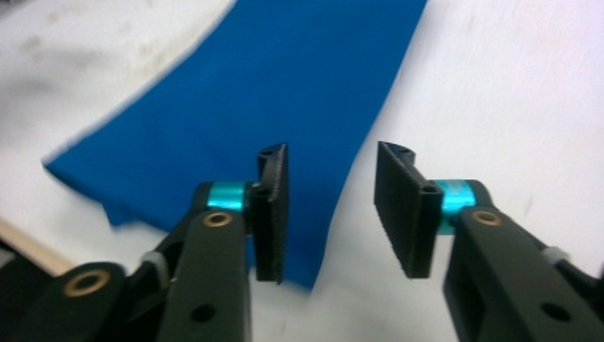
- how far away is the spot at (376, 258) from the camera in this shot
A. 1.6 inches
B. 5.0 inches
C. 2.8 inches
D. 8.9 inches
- B.
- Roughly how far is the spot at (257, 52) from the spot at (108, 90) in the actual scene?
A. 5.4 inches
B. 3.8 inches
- A.
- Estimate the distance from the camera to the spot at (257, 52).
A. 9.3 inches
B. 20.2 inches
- A.
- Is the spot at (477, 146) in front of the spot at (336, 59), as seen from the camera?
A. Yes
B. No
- A.
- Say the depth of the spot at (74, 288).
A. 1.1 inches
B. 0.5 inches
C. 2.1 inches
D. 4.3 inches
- C.
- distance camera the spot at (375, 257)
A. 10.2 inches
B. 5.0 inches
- B.
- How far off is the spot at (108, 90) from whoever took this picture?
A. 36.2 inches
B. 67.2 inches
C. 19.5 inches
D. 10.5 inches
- D.
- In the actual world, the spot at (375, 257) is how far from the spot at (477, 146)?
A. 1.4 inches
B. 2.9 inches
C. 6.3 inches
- B.
